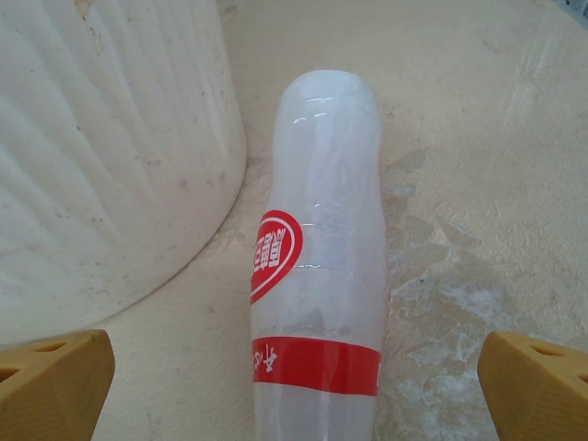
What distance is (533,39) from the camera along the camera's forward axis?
0.912 feet

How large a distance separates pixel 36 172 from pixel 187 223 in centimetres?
7.4

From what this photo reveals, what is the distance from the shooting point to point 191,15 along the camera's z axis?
0.141 meters

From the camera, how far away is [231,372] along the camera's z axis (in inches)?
6.23

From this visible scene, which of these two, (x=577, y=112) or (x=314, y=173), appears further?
(x=577, y=112)

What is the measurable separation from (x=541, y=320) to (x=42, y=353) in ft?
0.576

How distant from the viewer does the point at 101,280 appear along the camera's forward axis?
15.9 centimetres

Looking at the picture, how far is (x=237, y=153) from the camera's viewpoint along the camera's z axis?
212 mm

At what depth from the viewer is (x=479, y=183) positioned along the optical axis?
0.661ft

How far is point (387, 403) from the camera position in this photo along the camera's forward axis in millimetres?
143

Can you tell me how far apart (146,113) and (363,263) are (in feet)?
0.312

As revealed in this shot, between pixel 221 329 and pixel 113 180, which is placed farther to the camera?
pixel 221 329

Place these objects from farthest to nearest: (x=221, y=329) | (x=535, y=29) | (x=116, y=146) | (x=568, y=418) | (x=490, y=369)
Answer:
(x=535, y=29)
(x=221, y=329)
(x=116, y=146)
(x=490, y=369)
(x=568, y=418)

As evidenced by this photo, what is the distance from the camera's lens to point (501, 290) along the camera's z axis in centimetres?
16.3

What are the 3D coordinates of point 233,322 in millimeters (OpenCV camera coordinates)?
(-28, 48, 172)

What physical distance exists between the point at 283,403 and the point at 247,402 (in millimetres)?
44

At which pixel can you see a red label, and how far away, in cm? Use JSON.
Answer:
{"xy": [315, 365], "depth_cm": 11.4}

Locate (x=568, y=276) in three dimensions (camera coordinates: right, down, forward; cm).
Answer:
(12.3, 2.5, 16.3)
